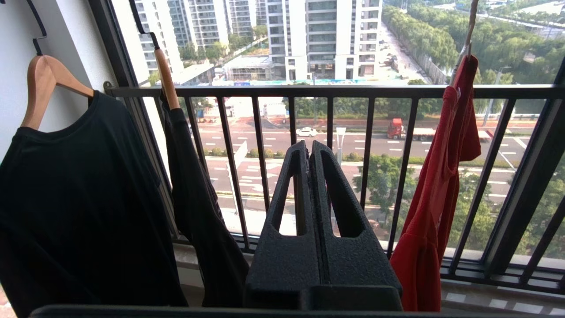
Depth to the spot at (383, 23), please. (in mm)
982 mm

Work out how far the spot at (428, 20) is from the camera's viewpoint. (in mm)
944 mm

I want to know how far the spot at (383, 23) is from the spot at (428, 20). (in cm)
14.3 cm

